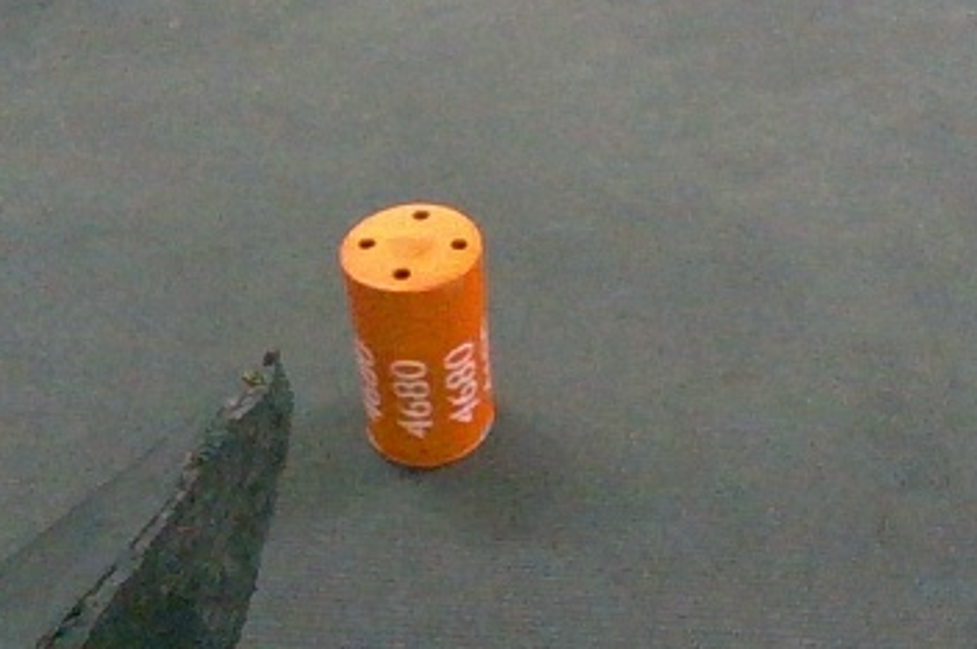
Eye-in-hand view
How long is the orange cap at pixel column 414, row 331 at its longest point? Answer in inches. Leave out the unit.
3.6

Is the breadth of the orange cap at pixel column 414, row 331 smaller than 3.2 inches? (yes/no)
yes

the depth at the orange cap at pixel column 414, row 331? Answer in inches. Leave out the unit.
13.8

